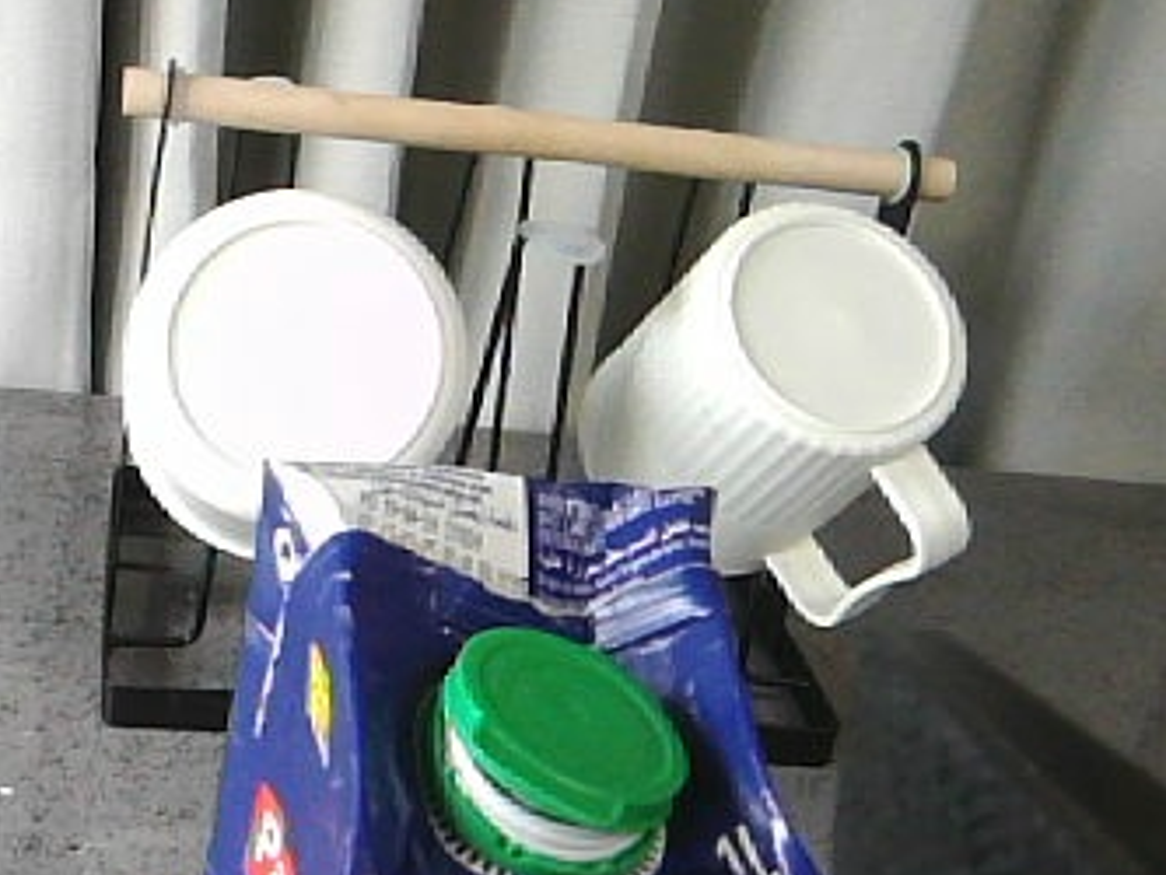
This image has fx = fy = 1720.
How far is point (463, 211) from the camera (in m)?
0.676
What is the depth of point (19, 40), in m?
0.627
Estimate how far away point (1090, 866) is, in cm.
8.3
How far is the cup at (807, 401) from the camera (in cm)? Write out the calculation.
Physical size: about 9.6 cm
Endpoints: (665, 299), (964, 513)
Apparent size = sqrt((964 - 665)^2 + (513 - 299)^2) = 368 px
Depth = focal length * physical size / apparent size = 1720 * 9.6 / 368 = 44.9 cm
